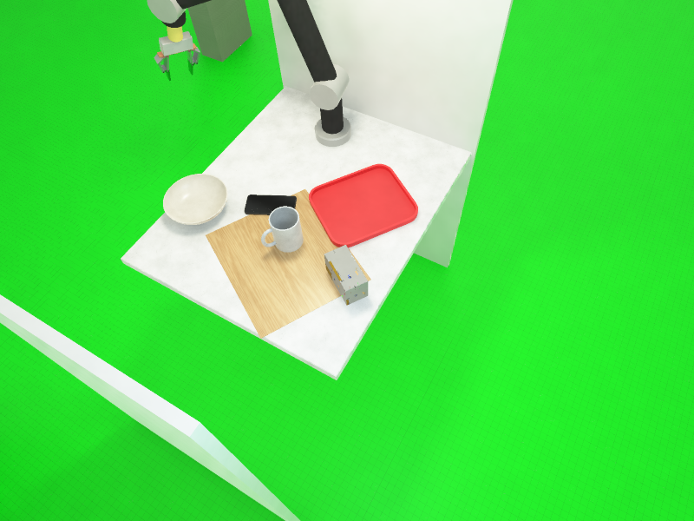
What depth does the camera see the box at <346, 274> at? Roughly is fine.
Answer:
Approx. 126 centimetres.
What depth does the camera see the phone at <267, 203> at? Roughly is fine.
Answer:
Approx. 149 centimetres.
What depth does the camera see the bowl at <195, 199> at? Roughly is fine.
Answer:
Approx. 151 centimetres.
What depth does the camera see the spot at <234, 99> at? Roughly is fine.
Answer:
Approx. 278 centimetres.
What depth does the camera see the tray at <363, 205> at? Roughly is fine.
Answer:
Approx. 147 centimetres.
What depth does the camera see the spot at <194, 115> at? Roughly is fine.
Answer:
Approx. 272 centimetres.
